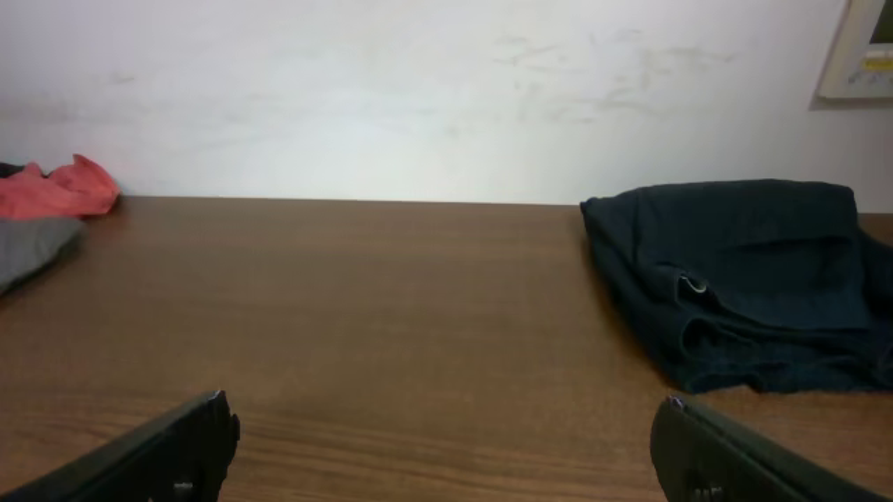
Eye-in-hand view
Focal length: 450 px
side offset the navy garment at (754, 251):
28 cm to the right.
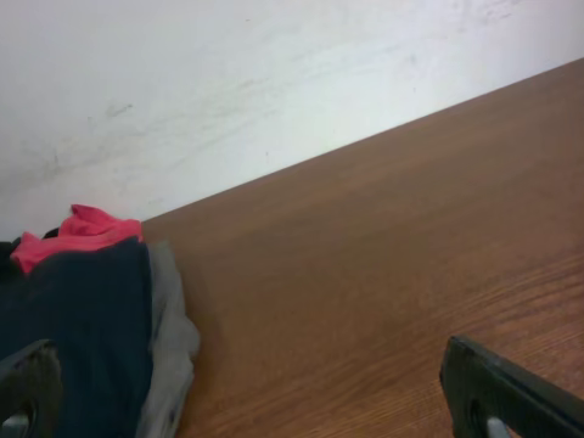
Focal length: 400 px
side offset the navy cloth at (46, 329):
19 cm to the left.
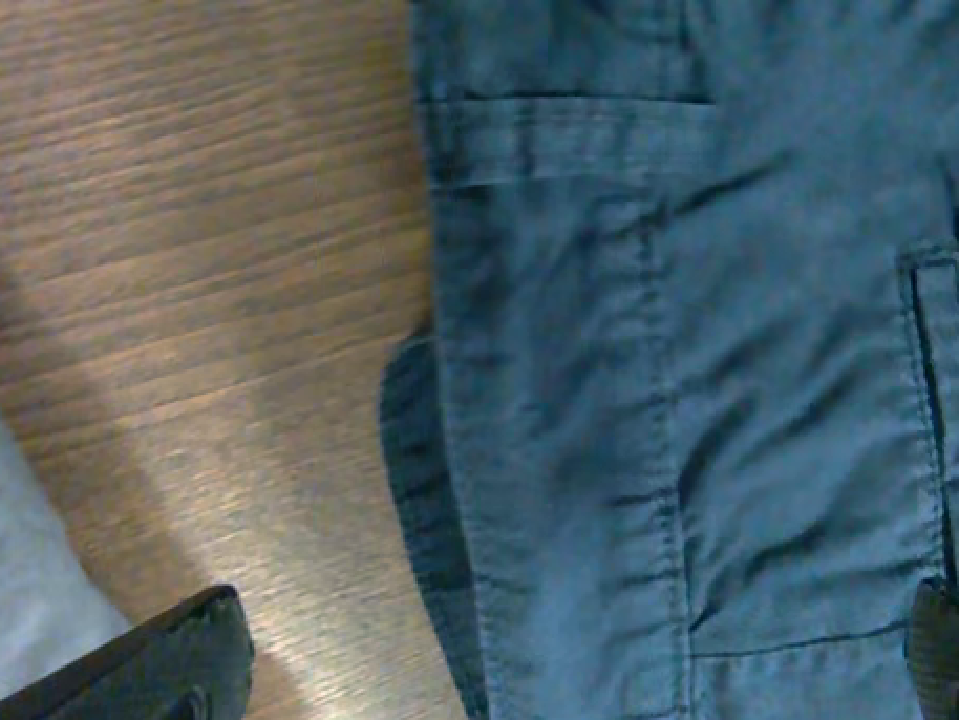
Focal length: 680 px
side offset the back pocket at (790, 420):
6 cm to the right.
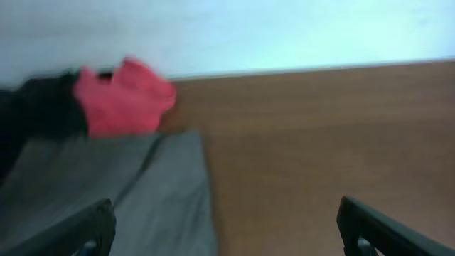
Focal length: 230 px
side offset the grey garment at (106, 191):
17 cm to the left.
